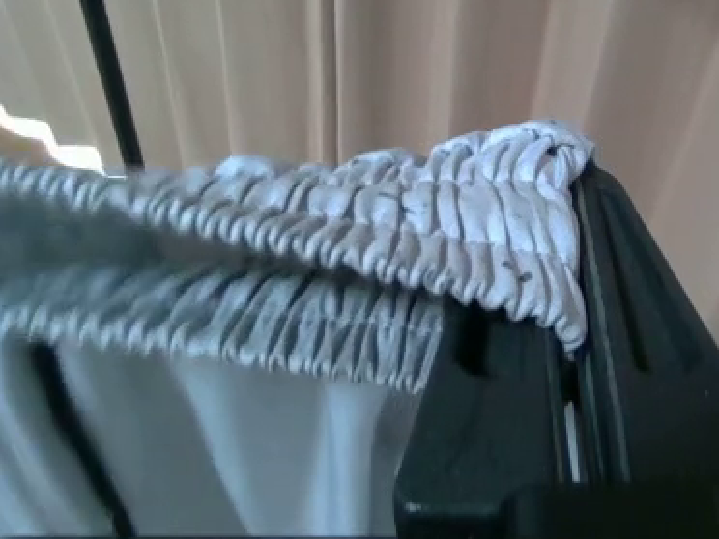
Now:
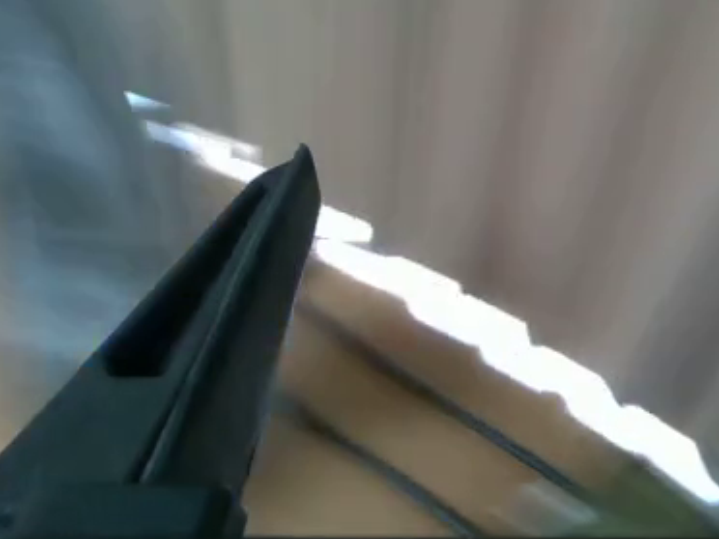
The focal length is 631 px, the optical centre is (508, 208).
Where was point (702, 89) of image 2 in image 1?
[667, 135]
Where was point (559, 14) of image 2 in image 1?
[505, 64]
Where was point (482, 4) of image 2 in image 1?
[420, 57]
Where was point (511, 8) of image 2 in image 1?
[452, 60]
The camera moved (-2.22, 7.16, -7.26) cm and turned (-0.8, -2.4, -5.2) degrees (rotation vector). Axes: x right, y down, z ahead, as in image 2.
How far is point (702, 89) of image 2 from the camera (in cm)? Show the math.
Same point in image 1: (667, 135)
Lens distortion: small
With the camera's turn undone = (667, 135) rotated by (0.8, 2.4, 5.2) degrees = (702, 141)
Shift in y = 141 − 89 = 52 px
Pixels from centre = 141 − 208 = -67 px
Depth = (focal length × move down − pixels from centre × move ahead) / shift = (631 × 7.16 − (-67) × (-7.26)) / 52 = (4517.96 − 486.42) / 52 = 4031.54 / 52 = 77.5 cm
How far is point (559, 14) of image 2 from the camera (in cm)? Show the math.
Same point in image 1: (505, 64)
Lens distortion: small
With the camera's turn undone = (505, 64) rotated by (0.8, 2.4, 5.2) degrees = (545, 56)
Shift in y = 56 − 14 = 42 px
Pixels from centre = 56 − 208 = -152 px
Depth = (focal length × move down − pixels from centre × move ahead) / shift = (631 × 7.16 − (-152) × (-7.26)) / 42 = (4517.96 − 1103.52) / 42 = 3414.44 / 42 = 81.3 cm
